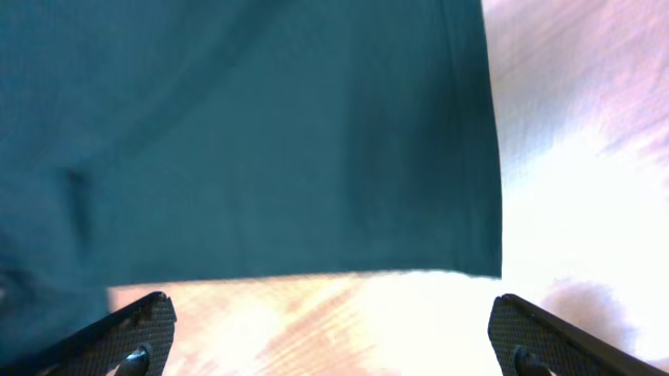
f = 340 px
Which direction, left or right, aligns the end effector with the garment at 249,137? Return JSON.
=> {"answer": "left"}
